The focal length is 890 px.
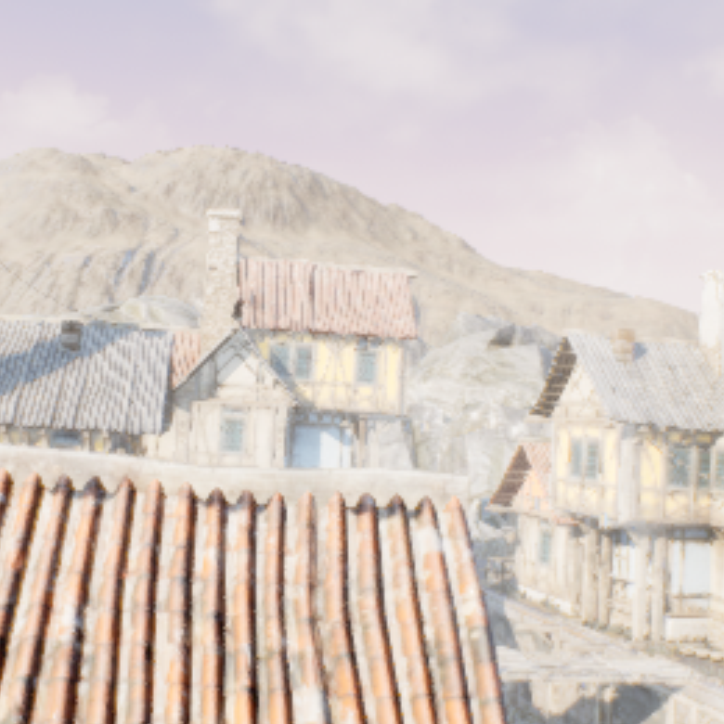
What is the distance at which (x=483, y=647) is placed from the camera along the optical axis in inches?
193

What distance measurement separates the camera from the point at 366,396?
3475cm

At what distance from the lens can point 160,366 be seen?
24089 mm

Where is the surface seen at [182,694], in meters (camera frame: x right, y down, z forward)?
(-0.92, 1.67, 4.36)

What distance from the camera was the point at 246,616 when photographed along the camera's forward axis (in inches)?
187

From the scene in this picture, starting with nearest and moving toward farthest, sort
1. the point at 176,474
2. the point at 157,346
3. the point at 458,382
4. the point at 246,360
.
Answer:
the point at 176,474 → the point at 157,346 → the point at 246,360 → the point at 458,382

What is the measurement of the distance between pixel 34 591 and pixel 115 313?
233 feet

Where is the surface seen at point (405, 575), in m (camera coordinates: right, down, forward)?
(0.21, 1.23, 5.17)

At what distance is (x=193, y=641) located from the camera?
4.64m

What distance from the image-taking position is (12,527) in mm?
4936

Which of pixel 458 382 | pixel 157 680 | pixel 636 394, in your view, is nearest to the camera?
pixel 157 680

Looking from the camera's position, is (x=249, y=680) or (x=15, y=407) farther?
(x=15, y=407)

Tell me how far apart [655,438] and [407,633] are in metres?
25.6

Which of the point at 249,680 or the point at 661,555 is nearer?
the point at 249,680

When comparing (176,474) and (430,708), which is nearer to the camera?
(430,708)

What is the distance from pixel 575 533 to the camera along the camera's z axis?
34327mm

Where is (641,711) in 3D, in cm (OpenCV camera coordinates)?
(792, 1023, 2710)

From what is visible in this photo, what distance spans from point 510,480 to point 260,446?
10.6m

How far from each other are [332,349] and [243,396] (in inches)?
154

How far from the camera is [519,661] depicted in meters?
25.0

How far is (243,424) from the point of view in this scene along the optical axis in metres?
33.3

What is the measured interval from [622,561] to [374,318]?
12.4 metres

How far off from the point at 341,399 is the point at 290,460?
10.1 ft
